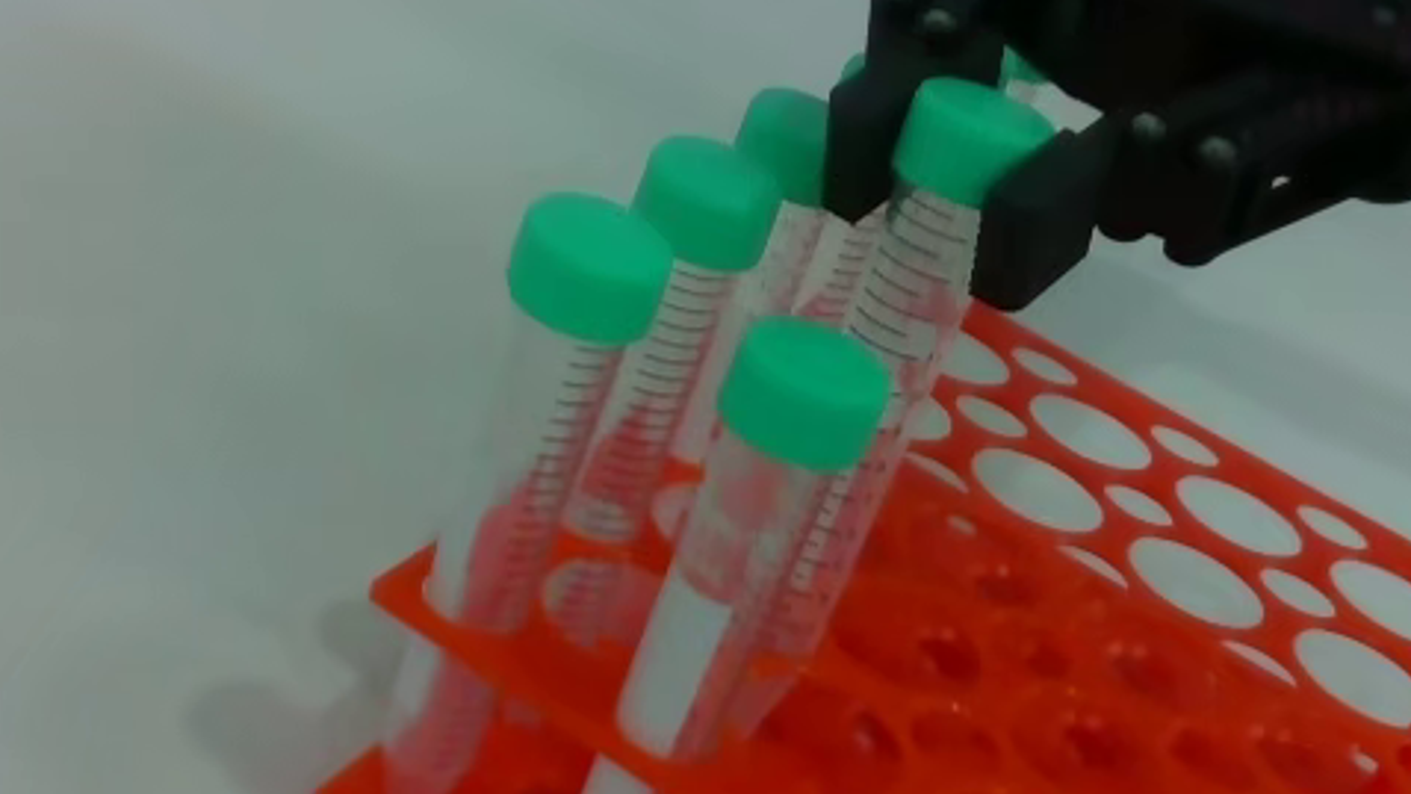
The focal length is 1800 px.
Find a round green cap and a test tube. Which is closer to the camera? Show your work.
Round green cap: pixel (709, 202), depth ≈ 25.5 cm
Test tube: pixel (591, 264), depth ≈ 22.8 cm
Comparison: 22.8 < 25.5
Closer: test tube
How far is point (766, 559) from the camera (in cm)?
23.7
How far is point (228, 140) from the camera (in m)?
0.464
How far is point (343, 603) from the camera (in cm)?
34.2
